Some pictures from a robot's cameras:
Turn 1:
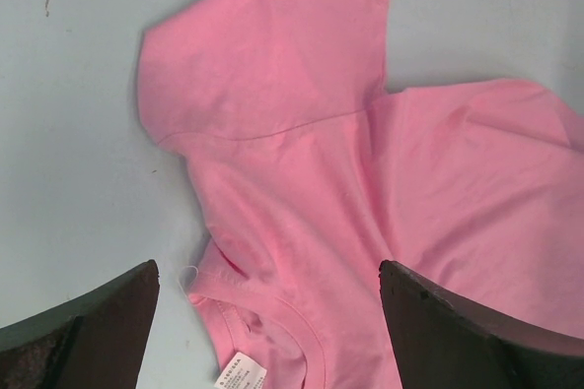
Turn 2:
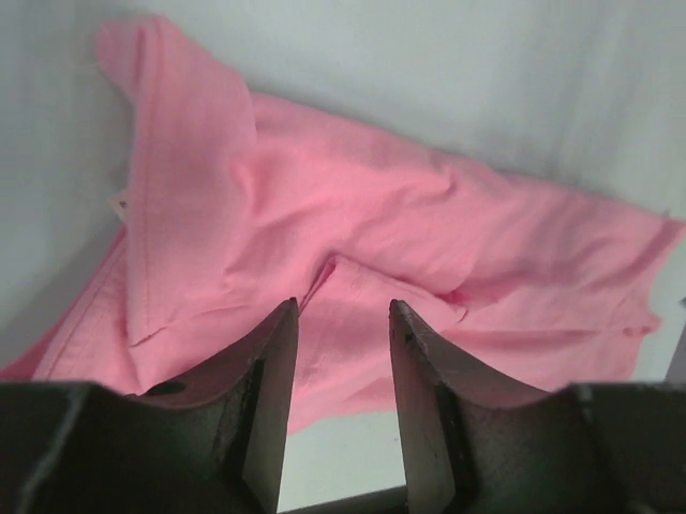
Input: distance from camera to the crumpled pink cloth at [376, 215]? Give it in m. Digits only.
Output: 0.228
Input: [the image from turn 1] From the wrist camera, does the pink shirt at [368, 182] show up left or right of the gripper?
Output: right
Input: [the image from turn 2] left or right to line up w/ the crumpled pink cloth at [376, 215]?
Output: right
